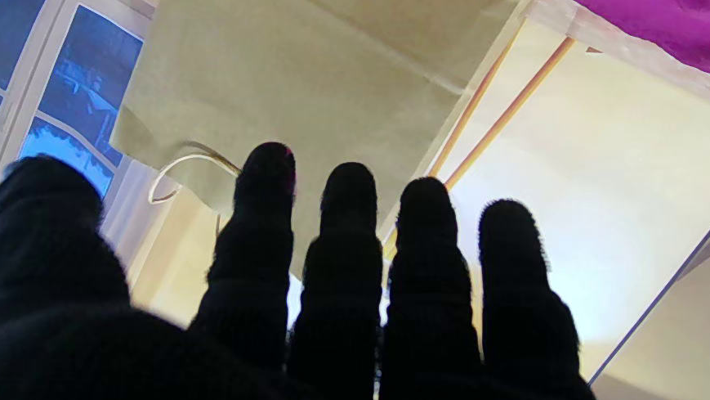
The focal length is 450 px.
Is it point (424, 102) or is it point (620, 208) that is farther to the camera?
point (620, 208)

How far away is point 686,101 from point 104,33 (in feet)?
2.976

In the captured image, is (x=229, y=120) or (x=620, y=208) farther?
(x=620, y=208)

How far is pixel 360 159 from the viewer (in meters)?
0.262

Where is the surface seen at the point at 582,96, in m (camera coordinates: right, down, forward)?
(0.298, -0.138, 0.613)

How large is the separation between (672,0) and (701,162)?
382 mm

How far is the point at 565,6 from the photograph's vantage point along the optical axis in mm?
425

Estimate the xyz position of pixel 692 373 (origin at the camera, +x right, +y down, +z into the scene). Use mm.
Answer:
(415, 213, 599)

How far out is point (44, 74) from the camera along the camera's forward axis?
800mm

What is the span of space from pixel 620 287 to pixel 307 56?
56.5 cm

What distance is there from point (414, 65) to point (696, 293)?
55.1cm

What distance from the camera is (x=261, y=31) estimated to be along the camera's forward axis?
0.873 ft

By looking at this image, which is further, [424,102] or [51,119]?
[51,119]

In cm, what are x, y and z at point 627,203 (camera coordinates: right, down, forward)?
(35.2, 0.3, 61.5)

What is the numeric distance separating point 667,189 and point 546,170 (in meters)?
0.140

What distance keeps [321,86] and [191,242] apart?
0.597 meters

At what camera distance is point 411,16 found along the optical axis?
24.3 cm

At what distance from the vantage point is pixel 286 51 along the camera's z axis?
26.3cm

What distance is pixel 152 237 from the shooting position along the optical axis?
2.567 feet

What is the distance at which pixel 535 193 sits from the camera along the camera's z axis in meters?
0.642

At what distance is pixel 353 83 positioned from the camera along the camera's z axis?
10.07 inches
